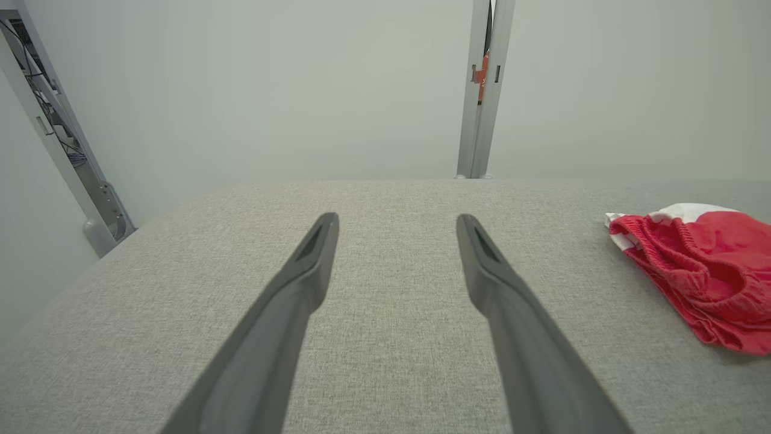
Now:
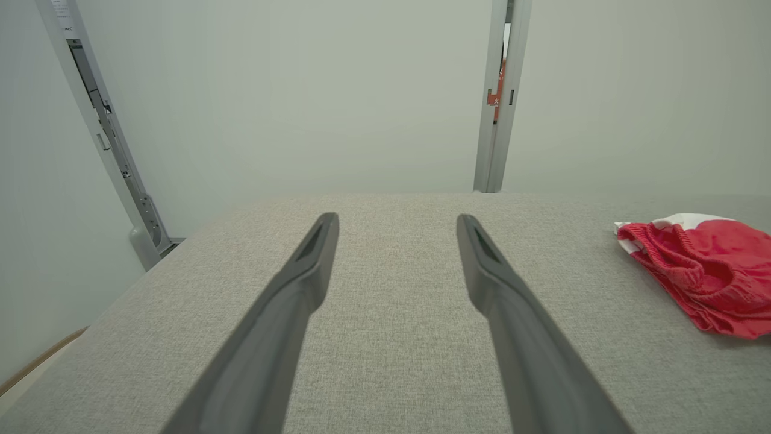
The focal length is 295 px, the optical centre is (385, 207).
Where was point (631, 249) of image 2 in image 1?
[624, 246]
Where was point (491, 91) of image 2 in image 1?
[476, 67]
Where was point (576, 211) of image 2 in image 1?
[564, 200]
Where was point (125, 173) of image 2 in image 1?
[79, 160]
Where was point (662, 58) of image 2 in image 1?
[657, 32]
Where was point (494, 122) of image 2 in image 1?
[478, 101]
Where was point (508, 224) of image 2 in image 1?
[489, 215]
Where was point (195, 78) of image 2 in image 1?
[149, 52]
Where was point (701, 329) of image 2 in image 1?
[703, 341]
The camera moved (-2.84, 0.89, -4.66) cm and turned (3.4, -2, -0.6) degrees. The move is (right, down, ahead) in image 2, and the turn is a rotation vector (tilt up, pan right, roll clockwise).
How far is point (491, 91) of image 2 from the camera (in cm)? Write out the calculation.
Match in image 1: (476, 67)
Lens distortion: small
Without the rotation = (476, 67) rotated by (-3.4, 2, 0.6) degrees = (486, 87)
Shift in x = 486 - 491 = -5 px, too small to triangulate
Depth ≈ 69.9 cm
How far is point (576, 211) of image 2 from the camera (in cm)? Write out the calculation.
Match in image 1: (564, 200)
Lens distortion: small
Without the rotation = (564, 200) rotated by (-3.4, 2, 0.6) degrees = (578, 220)
Shift in y = 220 - 211 = 9 px, too small to triangulate
Depth ≈ 42.1 cm
